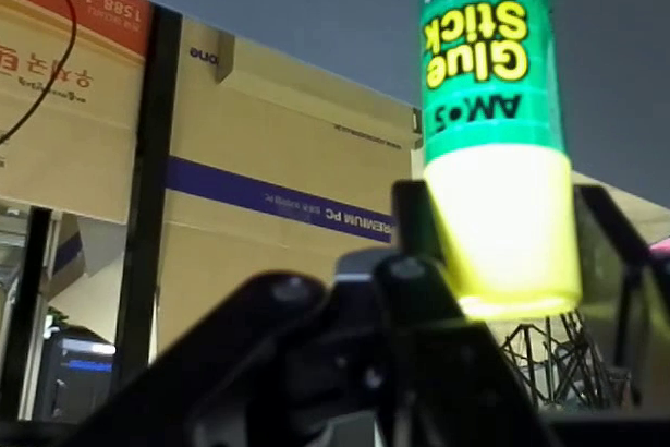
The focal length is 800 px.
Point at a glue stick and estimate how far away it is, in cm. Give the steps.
Pixel: (485, 2)
Edges: (422, 71), (555, 57)
Size in pixels = sqrt((555 - 422)**2 + (71 - 57)**2) = 134 px
Real size ~ 2.8 cm
Distance from the camera = focal length * real size / size in pixels = 800 * 2.8 / 134 = 16.7 cm
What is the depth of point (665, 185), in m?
0.413
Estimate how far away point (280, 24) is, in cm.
28.2
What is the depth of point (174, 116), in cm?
135.2
